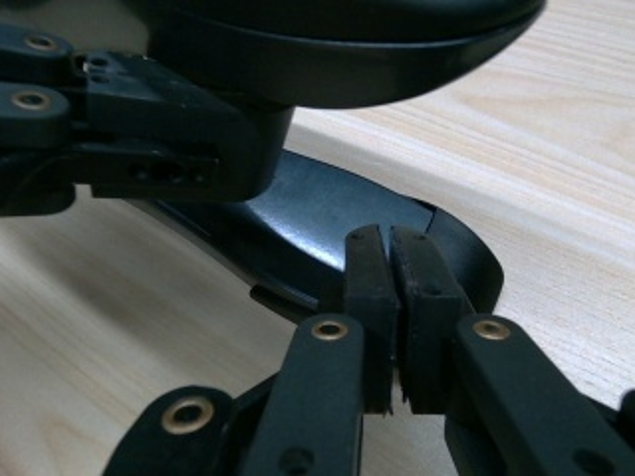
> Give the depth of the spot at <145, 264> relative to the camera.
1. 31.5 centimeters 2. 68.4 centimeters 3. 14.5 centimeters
3
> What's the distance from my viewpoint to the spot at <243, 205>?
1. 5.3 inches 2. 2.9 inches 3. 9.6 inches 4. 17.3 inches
1
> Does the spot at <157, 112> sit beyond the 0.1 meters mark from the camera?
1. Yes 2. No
2
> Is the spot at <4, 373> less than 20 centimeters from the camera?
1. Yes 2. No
1
